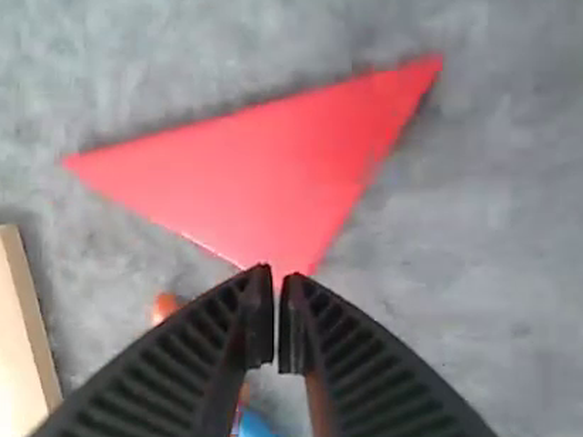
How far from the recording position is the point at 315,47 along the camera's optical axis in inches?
5.76

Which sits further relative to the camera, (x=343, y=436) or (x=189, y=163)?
(x=189, y=163)

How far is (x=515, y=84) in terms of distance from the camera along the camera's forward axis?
0.14 metres

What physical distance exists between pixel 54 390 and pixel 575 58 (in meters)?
0.16

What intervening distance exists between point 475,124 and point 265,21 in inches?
2.15

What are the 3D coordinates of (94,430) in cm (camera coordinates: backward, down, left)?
(-8.6, 2.7, 2.5)

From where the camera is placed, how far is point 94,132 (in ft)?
0.52

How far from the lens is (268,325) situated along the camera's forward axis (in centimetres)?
12.0

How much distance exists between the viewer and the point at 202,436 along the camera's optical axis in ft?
0.30

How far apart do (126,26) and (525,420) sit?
0.14m

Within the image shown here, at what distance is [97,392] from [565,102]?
0.12 metres

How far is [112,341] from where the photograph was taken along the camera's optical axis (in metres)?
0.18

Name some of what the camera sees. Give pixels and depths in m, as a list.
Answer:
- red triangle (264,165): 0.150 m

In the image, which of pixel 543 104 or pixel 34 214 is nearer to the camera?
pixel 543 104

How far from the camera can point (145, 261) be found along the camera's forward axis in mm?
168

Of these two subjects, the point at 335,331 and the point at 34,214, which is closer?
the point at 335,331

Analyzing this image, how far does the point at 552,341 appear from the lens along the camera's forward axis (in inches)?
6.42

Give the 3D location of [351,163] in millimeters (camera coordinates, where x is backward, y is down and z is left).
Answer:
(-148, -13, -14)
